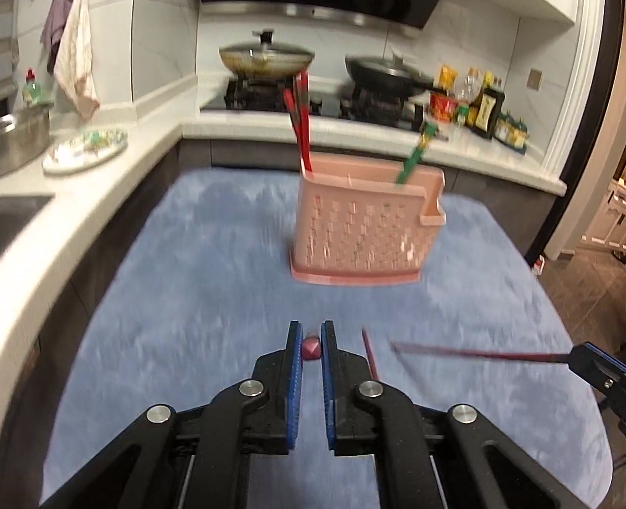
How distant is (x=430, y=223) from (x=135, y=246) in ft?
1.344

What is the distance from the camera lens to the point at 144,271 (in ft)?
1.183

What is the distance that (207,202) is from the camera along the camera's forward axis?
497 mm

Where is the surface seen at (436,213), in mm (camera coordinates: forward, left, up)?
(376, -164, 55)

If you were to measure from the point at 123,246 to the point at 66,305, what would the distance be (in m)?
0.190

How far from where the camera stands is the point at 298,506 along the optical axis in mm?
190

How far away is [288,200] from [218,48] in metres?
0.962

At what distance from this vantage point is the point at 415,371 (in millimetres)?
306

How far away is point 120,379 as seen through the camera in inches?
9.74

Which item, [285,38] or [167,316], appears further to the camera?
[285,38]

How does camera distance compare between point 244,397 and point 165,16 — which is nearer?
point 244,397

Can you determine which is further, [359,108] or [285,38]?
[285,38]

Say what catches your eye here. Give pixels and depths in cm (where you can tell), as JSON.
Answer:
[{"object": "pink slotted utensil basket", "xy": [360, 231], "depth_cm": 34.6}, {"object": "steel bowl", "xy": [11, 140]}, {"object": "blue cloth", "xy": [193, 305], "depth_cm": 33.6}, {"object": "loose chopstick", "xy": [371, 357]}, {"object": "dark red chopstick", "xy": [312, 348]}, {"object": "plate", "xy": [84, 148], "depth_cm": 48.8}]

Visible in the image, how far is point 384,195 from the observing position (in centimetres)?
31.5

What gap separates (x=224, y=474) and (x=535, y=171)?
1211 millimetres

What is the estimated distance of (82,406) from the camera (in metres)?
0.211

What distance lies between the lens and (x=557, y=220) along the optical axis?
95.7 centimetres

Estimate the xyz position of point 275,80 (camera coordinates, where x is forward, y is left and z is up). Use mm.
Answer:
(877, 122, 572)
